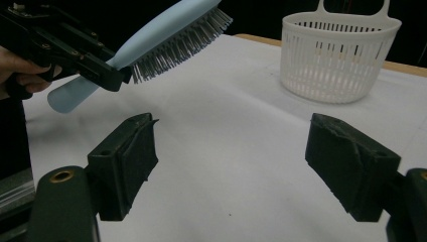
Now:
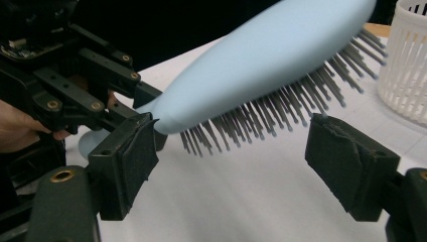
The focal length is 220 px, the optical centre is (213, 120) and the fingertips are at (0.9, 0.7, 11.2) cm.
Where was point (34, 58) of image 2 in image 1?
[31, 19]
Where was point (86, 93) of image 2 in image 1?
[67, 45]
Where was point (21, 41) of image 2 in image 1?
[22, 6]
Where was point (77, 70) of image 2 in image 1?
[57, 35]
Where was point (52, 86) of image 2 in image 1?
[44, 37]
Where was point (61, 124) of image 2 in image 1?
[48, 61]
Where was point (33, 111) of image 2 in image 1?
[28, 51]
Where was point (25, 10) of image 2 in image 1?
out of view
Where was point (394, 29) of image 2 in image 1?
[284, 37]
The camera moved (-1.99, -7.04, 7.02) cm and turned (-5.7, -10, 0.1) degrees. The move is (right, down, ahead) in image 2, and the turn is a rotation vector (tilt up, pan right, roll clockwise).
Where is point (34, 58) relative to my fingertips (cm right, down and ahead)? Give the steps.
Same point in image 1: (31, 19)
Lens distortion: small
With the camera's turn undone = (31, 19) rotated by (5.7, 10, -0.1) degrees = (81, 5)
Parallax in y = 5 - 58 = -53 px
Pixels from centre = 5 - 120 = -115 px
Depth = (focal length · move down - pixels from centre · move ahead) / parallax = (220 · (-7.04) - (-115) · 7.02) / (-53) = (-1548.8 - (-807.3)) / (-53) = -741.5 / (-53) = 14.0 cm
Right of the camera = (x - centre x) · depth / focal length = (34 - 213) · 14.0 / 220 = -11.4 cm
Down from the camera = (y - centre y) · depth / focal length = (58 - 120) · 14.0 / 220 = -3.9 cm
Offset = (right, down, depth) - fingertips = (-11.4, -3.9, 14.0) - (0.9, 0.7, 11.2) = (-12.3, -4.6, 2.8) cm
Between the fingers? no
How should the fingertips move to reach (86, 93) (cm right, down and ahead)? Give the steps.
Same point in image 1: (67, 45)
Lens distortion: small
With the camera's turn undone = (67, 45) rotated by (5.7, 10, -0.1) degrees = (113, 28)
Parallax in y = 28 - 93 = -65 px
Pixels from centre = 28 - 120 = -92 px
Depth = (focal length · move down - pixels from centre · move ahead) / parallax = (220 · (-7.04) - (-92) · 7.02) / (-65) = (-1548.8 - (-645.84)) / (-65) = -902.96 / (-65) = 13.9 cm
Right of the camera = (x - centre x) · depth / focal length = (86 - 213) · 13.9 / 220 = -8.0 cm
Down from the camera = (y - centre y) · depth / focal length = (93 - 120) · 13.9 / 220 = -1.7 cm
Offset = (right, down, depth) - fingertips = (-8.0, -1.7, 13.9) - (0.9, 0.7, 11.2) = (-8.9, -2.4, 2.7) cm
Between the fingers? no
